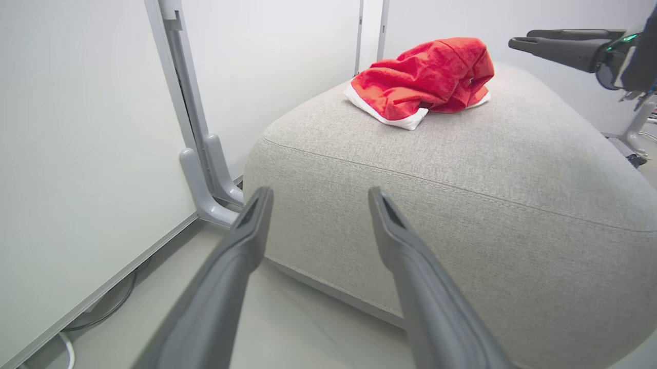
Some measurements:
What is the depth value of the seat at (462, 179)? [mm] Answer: 273 mm
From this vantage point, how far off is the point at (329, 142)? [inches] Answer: 13.6 in
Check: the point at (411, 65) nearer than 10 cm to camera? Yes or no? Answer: no
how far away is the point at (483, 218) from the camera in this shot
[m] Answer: 0.257 m
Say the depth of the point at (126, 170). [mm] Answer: 444 mm
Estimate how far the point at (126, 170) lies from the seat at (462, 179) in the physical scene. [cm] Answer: 53.7 cm
